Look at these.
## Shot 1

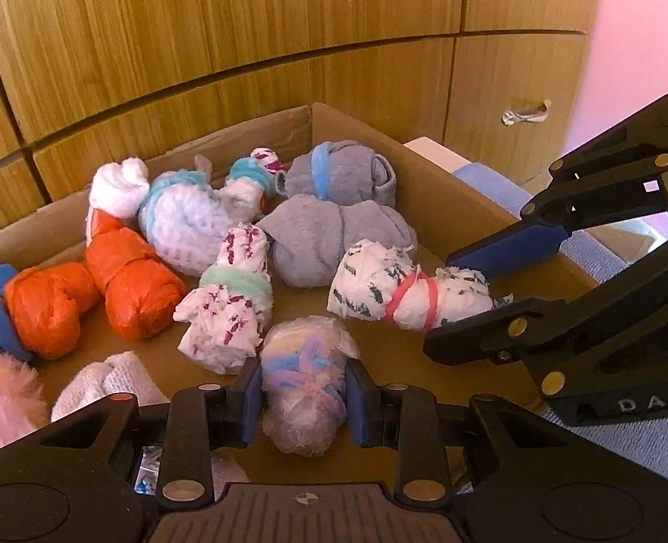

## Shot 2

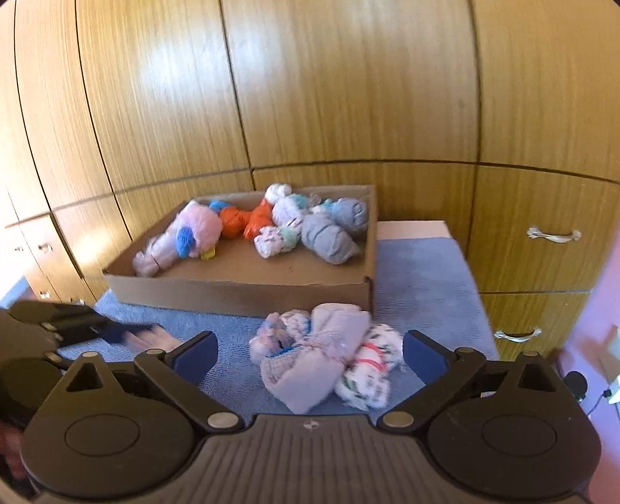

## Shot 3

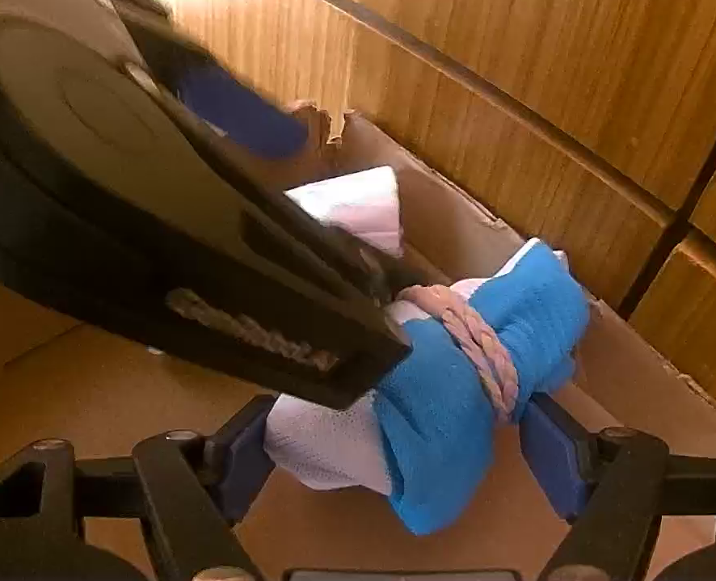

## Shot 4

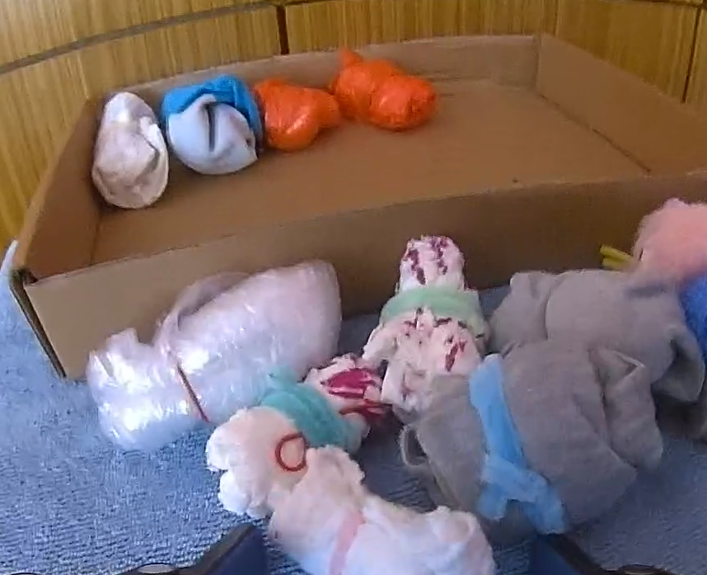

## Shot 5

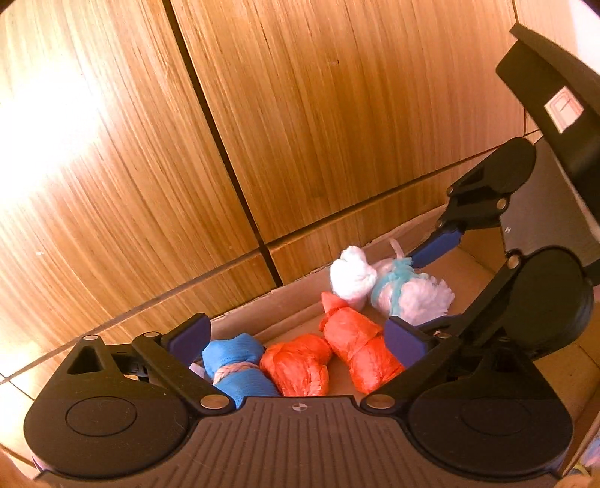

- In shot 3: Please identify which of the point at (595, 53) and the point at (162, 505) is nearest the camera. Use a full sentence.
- Comparing the point at (595, 53) and the point at (162, 505), the smaller distance from the camera belongs to the point at (162, 505).
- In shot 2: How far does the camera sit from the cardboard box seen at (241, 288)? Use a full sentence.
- The range from the camera to the cardboard box seen at (241, 288) is 9.5 inches.
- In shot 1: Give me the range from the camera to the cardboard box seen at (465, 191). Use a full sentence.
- The picture puts the cardboard box seen at (465, 191) at a depth of 7.0 inches.
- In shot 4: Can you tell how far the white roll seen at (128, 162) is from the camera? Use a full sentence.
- The white roll seen at (128, 162) sits 11.9 inches from the camera.
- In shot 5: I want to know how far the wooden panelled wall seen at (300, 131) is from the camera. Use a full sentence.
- Judging by eye, the wooden panelled wall seen at (300, 131) is 9.2 inches from the camera.
